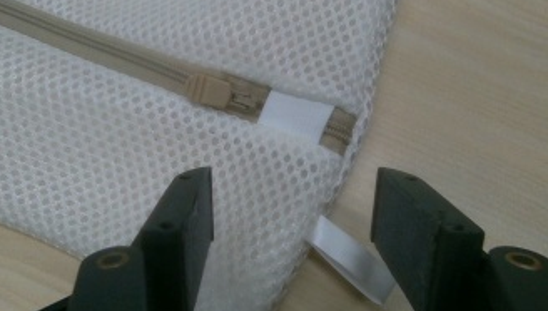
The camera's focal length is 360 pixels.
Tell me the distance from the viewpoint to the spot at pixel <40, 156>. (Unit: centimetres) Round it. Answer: 12cm.
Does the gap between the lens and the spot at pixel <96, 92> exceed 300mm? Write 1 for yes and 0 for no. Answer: 0
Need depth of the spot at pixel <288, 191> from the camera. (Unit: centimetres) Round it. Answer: 11cm.
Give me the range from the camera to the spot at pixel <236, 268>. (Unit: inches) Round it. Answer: 4in.
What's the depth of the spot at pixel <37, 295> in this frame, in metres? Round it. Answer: 0.12m.
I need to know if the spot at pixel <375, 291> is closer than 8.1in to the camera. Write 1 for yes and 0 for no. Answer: 1
